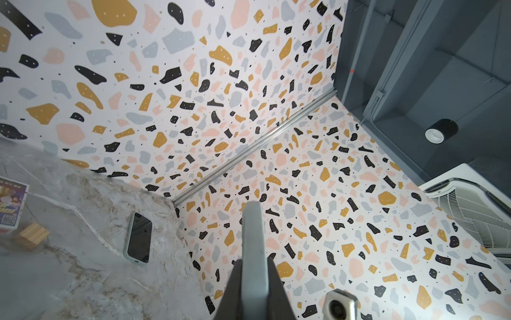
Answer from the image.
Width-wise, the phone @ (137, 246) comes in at 2.6 inches.
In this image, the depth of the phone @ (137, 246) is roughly 19.7 inches.
